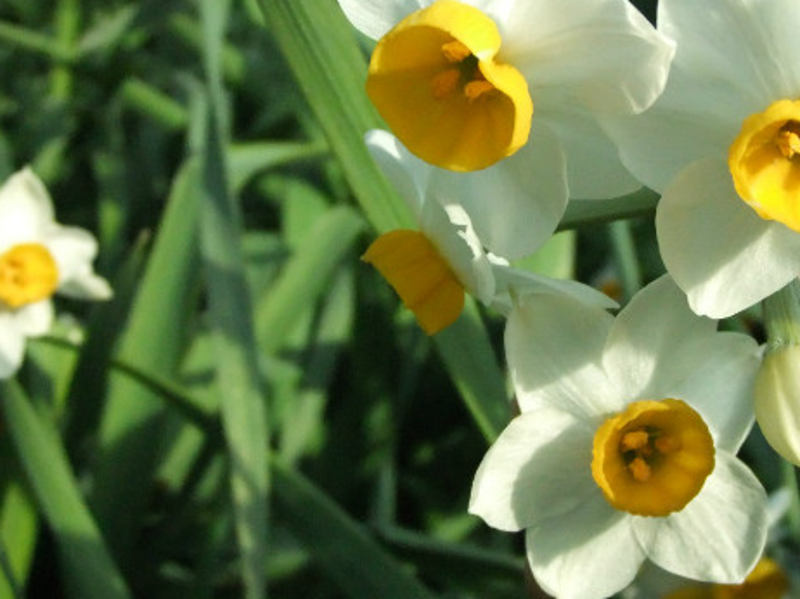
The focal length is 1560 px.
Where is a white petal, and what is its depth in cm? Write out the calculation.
Pixel: (584, 44)
Edges: (515, 0), (658, 92)
Apparent size = sqrt((658 - 515)^2 + (92 - 0)^2) = 170 px
True size ≈ 1.6 cm
Depth = focal length * true size / apparent size = 1560 * 1.6 / 170 = 14.7 cm
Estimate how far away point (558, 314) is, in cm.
16.5
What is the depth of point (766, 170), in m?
0.15
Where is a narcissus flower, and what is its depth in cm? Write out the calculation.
Pixel: (445, 250)
Edges: (366, 142), (610, 307)
Apparent size = sqrt((610 - 366)^2 + (307 - 142)^2) = 295 px
True size ≈ 3.0 cm
Depth = focal length * true size / apparent size = 1560 * 3.0 / 295 = 15.9 cm
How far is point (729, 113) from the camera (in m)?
0.15
